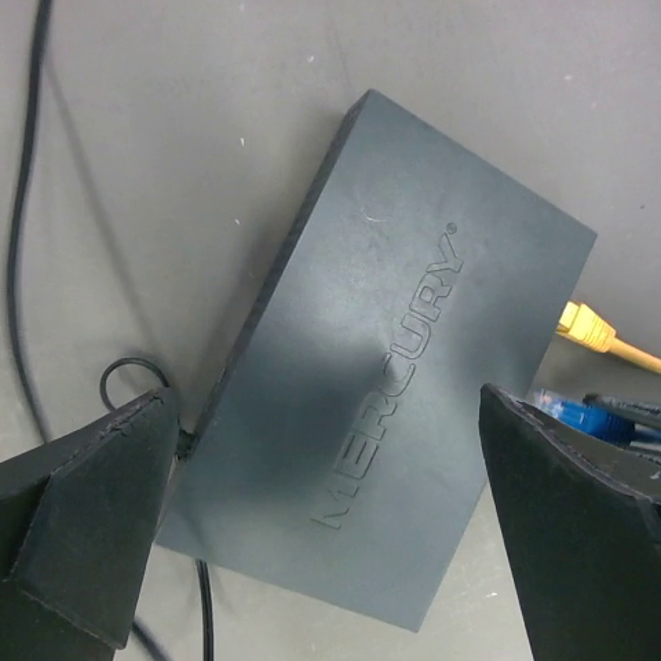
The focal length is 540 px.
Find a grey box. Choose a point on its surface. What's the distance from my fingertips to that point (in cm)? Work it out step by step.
Where the fingertips would meet: at (325, 400), depth ≈ 14.9 cm
Grey box: at (420, 282), depth ≈ 17.8 cm
Ahead = object depth - fingertip depth = 17.8 - 14.9 = 2.9 cm
Right of the fingertips ≈ 3.1 cm
Down from the fingertips ≈ -3.5 cm
Total distance = sqrt(ahead^2 + right^2 + down^2) = sqrt(2.9^2 + 3.1^2 + (-3.5)^2) = 5.5 cm
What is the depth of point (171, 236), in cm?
18.3
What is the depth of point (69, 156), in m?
0.17
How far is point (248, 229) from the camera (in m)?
0.19
